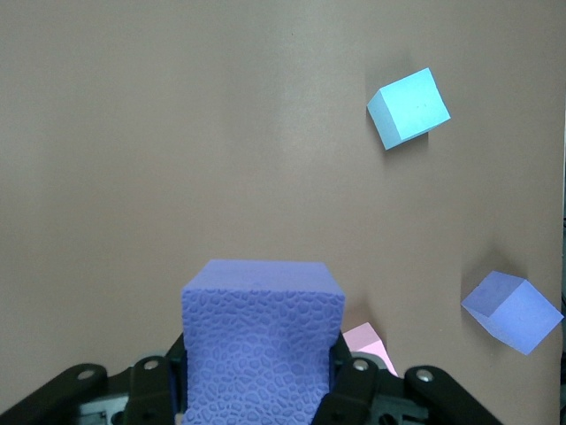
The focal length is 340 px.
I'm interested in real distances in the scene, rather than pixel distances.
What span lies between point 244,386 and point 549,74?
515 mm

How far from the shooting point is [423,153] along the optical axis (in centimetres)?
42.7

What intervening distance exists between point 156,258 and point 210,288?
33.2 centimetres

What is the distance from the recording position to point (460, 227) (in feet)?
1.407

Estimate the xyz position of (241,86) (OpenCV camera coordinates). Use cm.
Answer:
(-5.4, -16.1, 42.4)

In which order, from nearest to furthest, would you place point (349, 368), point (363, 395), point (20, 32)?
1. point (363, 395)
2. point (349, 368)
3. point (20, 32)

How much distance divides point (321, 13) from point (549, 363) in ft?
1.729

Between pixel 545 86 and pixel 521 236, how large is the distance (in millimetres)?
191

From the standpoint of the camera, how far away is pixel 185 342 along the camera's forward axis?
130 millimetres

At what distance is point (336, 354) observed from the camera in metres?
0.126

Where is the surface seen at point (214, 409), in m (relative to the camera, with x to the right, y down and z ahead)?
(-0.027, 0.073, 0.128)

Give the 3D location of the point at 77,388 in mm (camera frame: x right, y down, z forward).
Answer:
(-61, 51, 100)

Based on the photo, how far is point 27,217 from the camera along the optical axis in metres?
0.426

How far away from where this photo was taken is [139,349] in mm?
430

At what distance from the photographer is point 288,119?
0.425m

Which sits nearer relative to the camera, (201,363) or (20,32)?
(201,363)

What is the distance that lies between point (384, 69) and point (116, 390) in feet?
1.420

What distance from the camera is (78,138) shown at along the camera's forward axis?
1.392ft

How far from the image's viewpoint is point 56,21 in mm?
421

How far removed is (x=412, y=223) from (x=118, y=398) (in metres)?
0.389

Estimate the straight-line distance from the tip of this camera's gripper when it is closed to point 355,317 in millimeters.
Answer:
291

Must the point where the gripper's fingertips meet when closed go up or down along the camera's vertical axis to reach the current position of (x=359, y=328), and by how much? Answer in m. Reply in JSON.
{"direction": "down", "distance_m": 0.077}

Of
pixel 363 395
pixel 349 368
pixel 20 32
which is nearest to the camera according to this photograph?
pixel 363 395

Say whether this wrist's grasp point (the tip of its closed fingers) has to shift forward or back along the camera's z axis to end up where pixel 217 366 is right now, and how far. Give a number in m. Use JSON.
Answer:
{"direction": "back", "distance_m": 0.036}

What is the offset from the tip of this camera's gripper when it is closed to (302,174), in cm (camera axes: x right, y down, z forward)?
(3.0, -11.4, 26.2)

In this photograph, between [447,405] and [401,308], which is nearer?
[447,405]

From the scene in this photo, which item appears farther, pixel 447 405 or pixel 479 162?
pixel 479 162
